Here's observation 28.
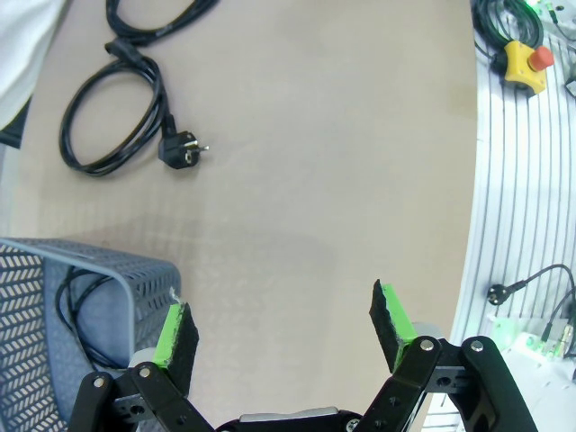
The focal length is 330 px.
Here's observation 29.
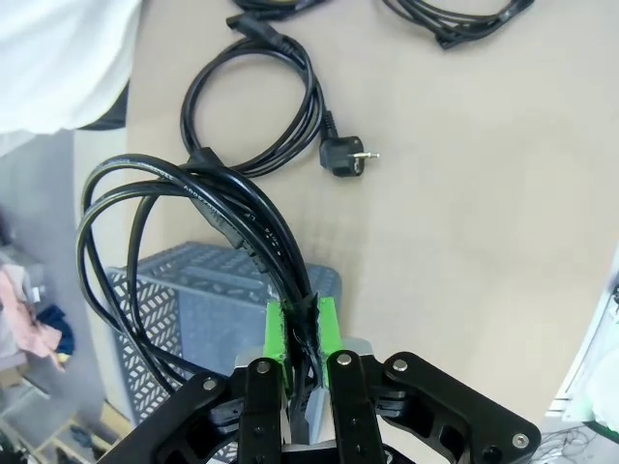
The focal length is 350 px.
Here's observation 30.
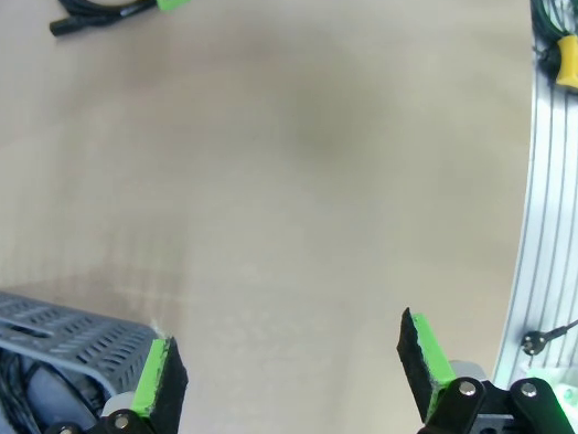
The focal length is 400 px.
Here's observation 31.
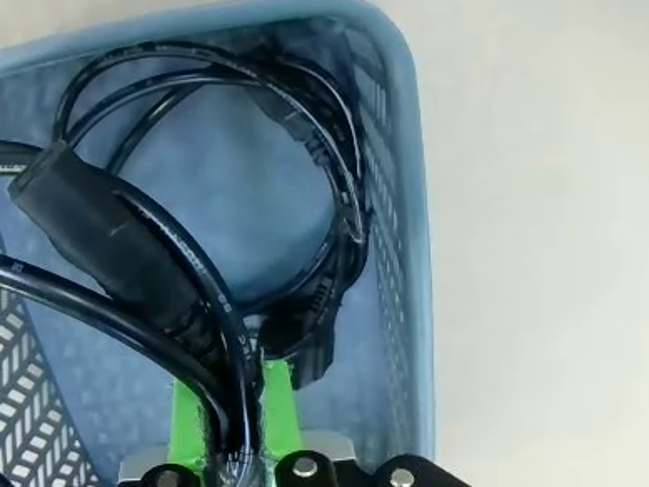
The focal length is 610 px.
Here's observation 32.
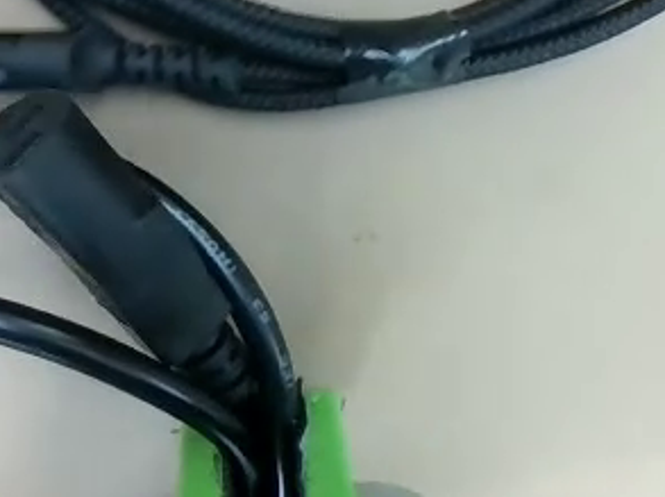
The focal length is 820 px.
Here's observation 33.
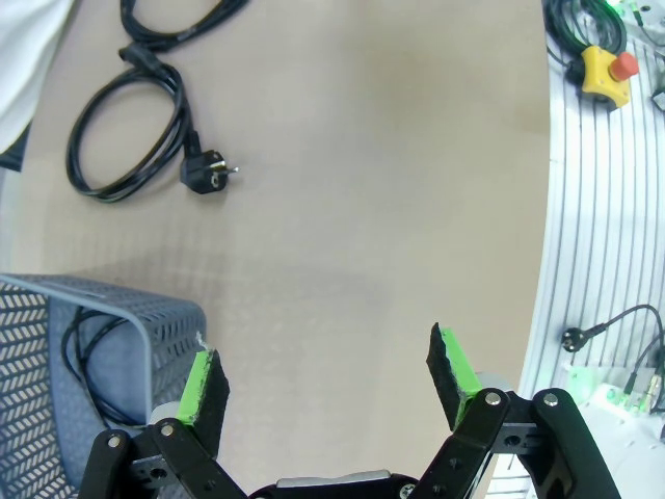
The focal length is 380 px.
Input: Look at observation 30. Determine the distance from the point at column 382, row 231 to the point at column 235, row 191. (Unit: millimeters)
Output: 124 mm
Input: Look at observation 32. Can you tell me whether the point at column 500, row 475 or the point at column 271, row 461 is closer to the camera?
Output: the point at column 271, row 461
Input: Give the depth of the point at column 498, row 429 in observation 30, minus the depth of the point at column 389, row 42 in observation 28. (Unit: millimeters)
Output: -245 mm
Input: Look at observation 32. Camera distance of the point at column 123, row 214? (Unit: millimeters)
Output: 116 mm
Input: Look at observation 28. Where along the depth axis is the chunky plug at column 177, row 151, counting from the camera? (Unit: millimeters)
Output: 308 mm
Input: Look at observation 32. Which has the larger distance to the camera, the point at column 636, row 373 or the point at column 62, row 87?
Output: the point at column 636, row 373
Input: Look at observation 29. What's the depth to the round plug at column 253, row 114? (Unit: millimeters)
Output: 344 mm
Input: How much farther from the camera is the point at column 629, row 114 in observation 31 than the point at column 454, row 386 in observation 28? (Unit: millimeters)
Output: 184 mm
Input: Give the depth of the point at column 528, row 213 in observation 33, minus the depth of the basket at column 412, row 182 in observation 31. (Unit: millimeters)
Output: 165 mm
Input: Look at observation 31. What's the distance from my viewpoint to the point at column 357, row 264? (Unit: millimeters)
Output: 297 mm
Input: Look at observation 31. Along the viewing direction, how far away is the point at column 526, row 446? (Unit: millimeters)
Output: 363 mm
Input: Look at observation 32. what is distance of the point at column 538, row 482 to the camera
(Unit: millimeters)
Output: 186 mm
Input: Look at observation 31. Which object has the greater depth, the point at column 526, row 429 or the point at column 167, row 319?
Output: the point at column 526, row 429
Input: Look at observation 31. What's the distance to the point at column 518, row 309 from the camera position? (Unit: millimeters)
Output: 321 mm
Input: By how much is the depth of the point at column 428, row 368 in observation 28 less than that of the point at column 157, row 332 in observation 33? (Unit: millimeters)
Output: 147 mm
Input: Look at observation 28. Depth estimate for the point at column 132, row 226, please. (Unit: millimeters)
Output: 341 mm
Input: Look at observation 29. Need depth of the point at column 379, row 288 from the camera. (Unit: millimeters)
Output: 363 mm
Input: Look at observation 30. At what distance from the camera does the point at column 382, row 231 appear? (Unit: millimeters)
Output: 325 mm
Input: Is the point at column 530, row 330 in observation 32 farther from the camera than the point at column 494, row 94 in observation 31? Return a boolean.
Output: false
